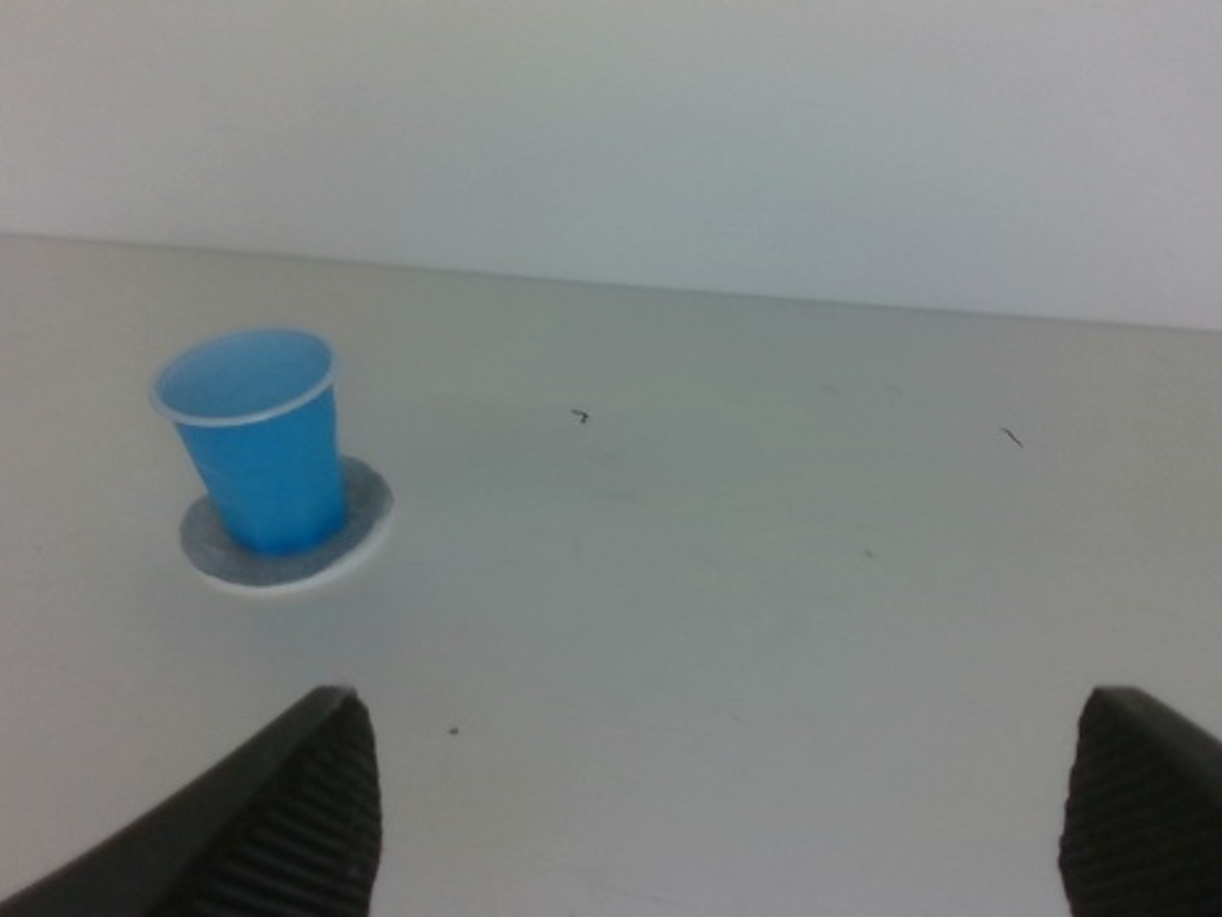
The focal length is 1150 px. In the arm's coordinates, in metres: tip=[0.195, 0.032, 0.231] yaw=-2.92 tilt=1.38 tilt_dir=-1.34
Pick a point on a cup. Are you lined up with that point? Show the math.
Cup: at (245, 390)
Spot straight below the gripper: below the image
Offset right in the image ≈ -0.183 m
Offset up in the image ≈ 0.324 m
Image right, in the arm's axes = (cos(yaw), sin(yaw)) = (cos(-2.92), sin(-2.92)) = (-0.976, -0.220)
Image up, in the arm's axes = (-sin(yaw), cos(yaw)) = (0.220, -0.976)
Move = offset right × image right + offset up × image up = -0.183 × (-0.976, -0.220) + 0.324 × (0.220, -0.976) = (0.250, -0.276) m
Target = tip + move = (0.195, 0.032) + (0.250, -0.276) = (0.445, -0.244) m
Distance to move = √(0.250² + (-0.276)²) = 0.372 m
Lined up (within 0.02 m)? 0.372 ≥ 0.02, so no
